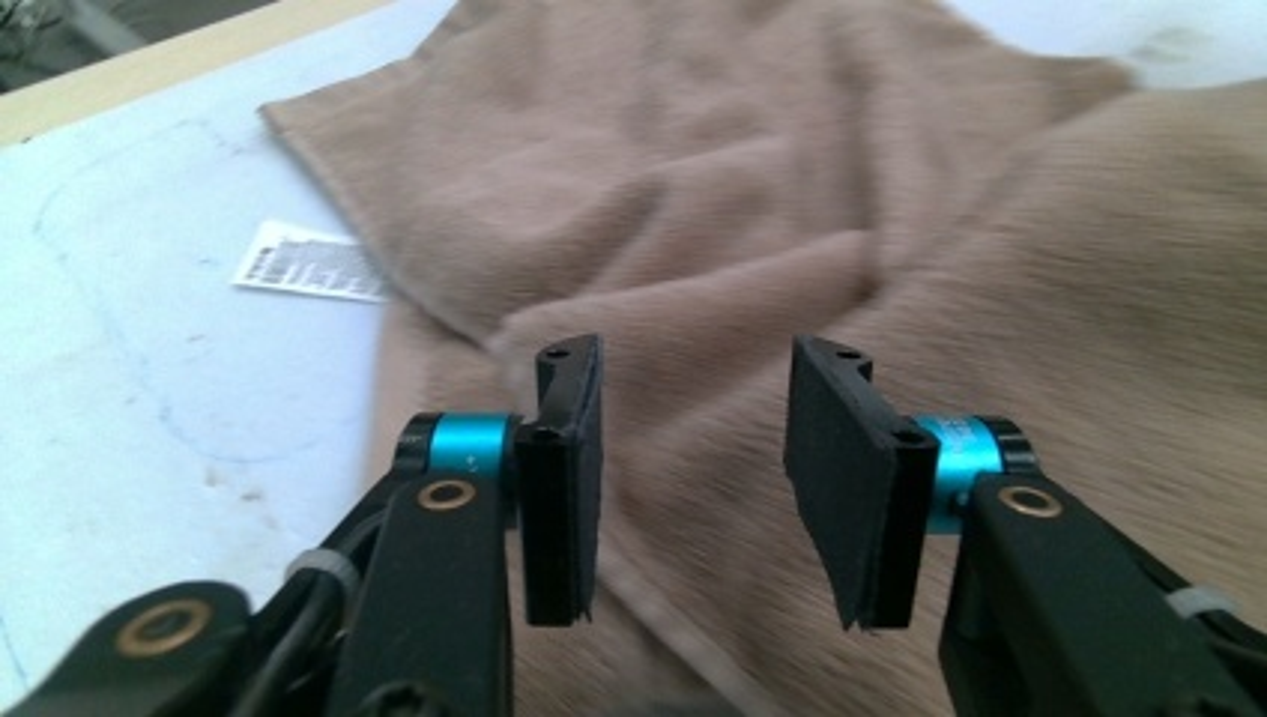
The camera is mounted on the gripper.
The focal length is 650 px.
[request] Check whether the camera can see a small white printed label.
[reply] Yes.
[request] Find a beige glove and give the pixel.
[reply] Not in the image.
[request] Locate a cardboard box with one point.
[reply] Not in view.
